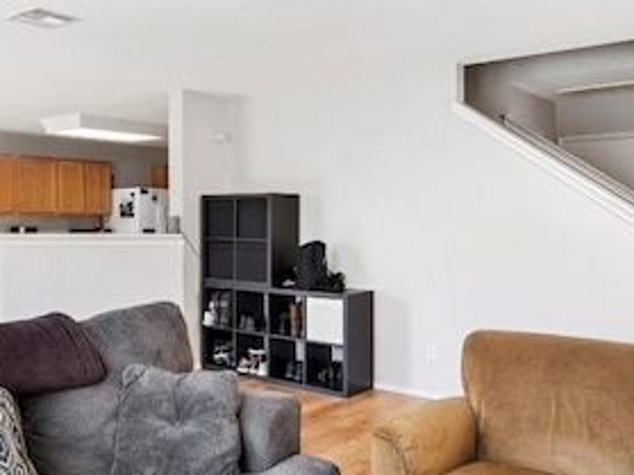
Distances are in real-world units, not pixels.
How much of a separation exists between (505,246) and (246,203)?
199 centimetres

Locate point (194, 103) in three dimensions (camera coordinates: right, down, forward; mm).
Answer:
(-1032, -1118, 5779)

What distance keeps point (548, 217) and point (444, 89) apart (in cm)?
113

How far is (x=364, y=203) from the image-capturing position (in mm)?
5602

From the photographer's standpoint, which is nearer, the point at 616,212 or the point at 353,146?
the point at 616,212

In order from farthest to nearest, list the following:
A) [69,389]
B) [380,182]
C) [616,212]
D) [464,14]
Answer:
[380,182]
[616,212]
[464,14]
[69,389]

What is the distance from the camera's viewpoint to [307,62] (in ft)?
15.8

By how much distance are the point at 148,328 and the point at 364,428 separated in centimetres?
224

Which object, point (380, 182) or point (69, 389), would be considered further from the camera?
point (380, 182)

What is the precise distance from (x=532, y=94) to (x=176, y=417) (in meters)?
4.89

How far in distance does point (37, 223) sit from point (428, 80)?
540 centimetres

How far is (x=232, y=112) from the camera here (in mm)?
6194

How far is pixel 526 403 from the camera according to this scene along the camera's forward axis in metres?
2.62

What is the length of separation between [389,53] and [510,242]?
4.94ft

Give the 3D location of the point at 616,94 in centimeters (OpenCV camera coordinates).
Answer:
(250, -123, 652)

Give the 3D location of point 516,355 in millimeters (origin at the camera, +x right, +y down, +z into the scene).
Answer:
(691, 417, 2696)

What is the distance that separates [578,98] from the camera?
6.77 m

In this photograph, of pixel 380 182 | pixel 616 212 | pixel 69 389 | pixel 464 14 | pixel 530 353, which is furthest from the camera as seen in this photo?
pixel 380 182

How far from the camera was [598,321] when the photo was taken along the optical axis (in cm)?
473

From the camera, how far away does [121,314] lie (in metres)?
2.61

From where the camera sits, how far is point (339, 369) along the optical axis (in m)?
5.40

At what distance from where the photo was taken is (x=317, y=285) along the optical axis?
5.47m
